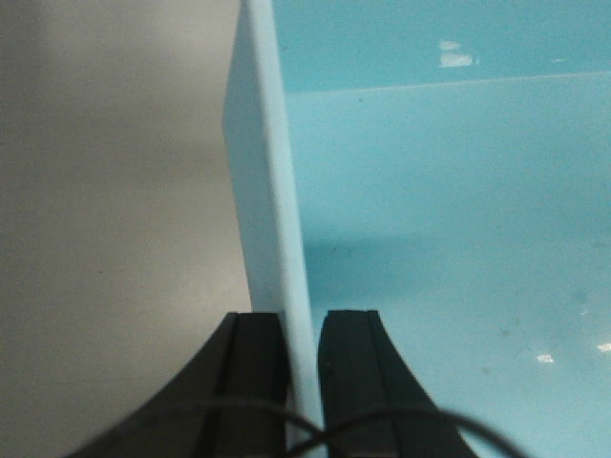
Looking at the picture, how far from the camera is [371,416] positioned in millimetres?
70

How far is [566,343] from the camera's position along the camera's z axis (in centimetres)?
20.2

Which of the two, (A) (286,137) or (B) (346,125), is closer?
(A) (286,137)

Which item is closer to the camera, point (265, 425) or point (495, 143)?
point (265, 425)

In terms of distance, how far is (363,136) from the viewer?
0.668 feet

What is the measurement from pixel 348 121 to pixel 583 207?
0.11 metres

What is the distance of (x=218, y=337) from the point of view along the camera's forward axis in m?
0.09

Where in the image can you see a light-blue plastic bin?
(263, 191)

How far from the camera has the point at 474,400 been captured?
193 mm

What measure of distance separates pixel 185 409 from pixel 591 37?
21.6 cm

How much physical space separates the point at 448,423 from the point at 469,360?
0.14 metres

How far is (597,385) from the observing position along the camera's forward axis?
20.1 centimetres

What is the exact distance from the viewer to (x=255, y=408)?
0.247 ft

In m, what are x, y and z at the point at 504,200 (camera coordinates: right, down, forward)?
(0.091, -0.003, 0.207)

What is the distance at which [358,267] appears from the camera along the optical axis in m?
0.20

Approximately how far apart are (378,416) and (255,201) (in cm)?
7.6

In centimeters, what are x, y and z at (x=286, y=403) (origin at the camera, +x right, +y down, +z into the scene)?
(-0.1, 3.7, 9.0)

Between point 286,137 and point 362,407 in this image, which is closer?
point 362,407
